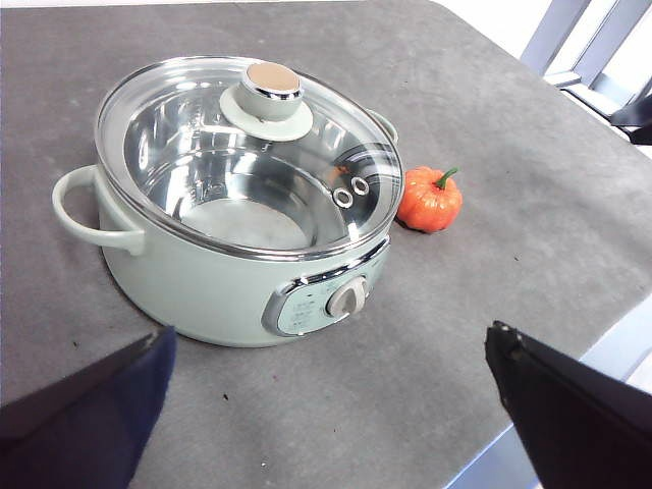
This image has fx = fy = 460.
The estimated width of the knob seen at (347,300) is 4 cm.
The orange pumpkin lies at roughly 53 cm from the camera.
